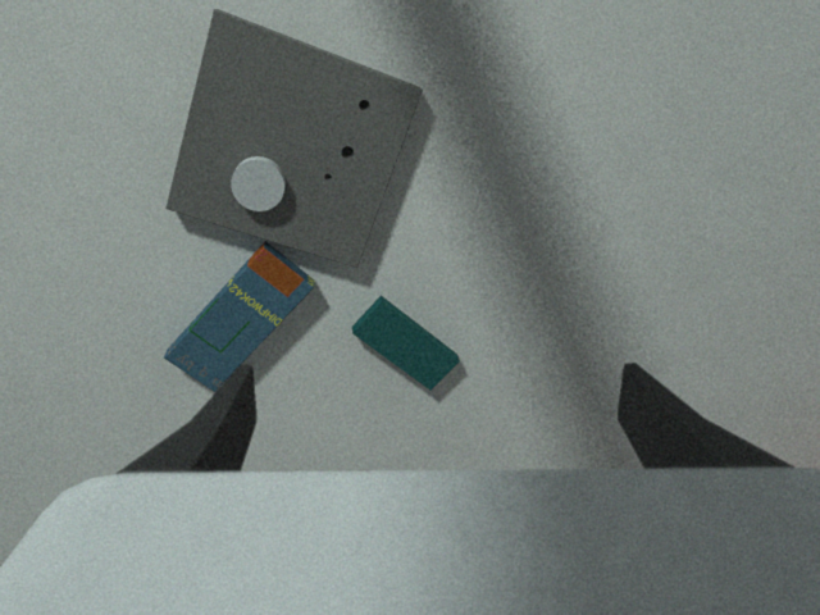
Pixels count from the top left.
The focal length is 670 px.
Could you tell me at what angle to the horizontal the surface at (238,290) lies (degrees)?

1°

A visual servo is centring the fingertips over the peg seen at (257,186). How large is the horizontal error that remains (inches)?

2.8 inches

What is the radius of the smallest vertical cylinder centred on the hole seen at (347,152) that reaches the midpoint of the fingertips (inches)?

0.6 inches

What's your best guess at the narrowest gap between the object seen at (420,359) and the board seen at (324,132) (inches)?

1.2 inches

